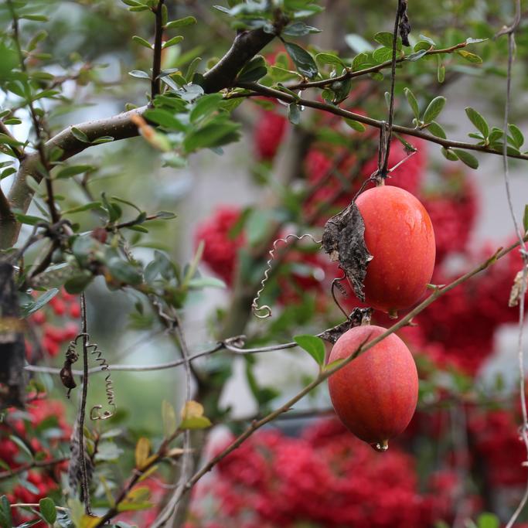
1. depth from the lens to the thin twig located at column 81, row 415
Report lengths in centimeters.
52.9cm
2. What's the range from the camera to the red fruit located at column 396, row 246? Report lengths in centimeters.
51.6cm
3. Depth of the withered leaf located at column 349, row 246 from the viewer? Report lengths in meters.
0.515m
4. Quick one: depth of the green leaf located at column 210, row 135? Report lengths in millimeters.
476mm
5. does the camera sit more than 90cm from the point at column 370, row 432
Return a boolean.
False
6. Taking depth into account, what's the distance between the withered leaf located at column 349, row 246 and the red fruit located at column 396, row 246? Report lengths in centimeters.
2.1cm
